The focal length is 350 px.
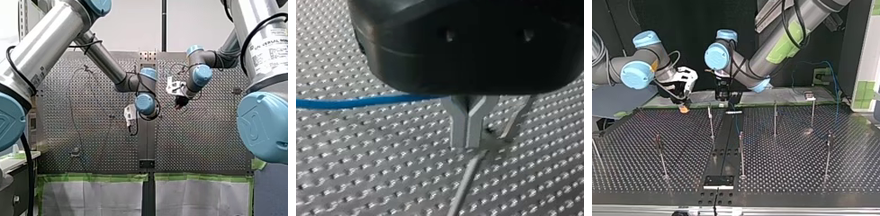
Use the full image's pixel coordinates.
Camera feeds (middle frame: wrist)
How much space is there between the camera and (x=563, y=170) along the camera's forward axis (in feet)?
1.33

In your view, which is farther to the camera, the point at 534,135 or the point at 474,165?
the point at 534,135

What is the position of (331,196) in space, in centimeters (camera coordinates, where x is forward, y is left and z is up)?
(30.6, 9.4, -7.7)

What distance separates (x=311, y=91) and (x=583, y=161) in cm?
33.2

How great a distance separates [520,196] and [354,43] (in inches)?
12.42

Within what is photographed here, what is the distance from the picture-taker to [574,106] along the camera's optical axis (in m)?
0.52

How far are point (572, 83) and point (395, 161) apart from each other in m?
0.35

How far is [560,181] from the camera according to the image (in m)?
0.39

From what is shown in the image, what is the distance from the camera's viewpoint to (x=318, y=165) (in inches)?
12.97

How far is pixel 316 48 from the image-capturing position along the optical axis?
1.585ft

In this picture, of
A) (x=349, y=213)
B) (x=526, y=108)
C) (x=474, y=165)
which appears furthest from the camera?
(x=526, y=108)

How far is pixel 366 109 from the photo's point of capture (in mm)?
408

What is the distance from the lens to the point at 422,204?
32.2 centimetres

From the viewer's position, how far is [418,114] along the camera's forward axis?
0.42 meters

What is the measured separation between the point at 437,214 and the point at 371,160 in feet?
0.28

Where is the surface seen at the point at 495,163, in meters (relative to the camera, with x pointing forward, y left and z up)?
(0.386, -0.061, -0.061)

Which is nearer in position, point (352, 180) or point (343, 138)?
point (352, 180)
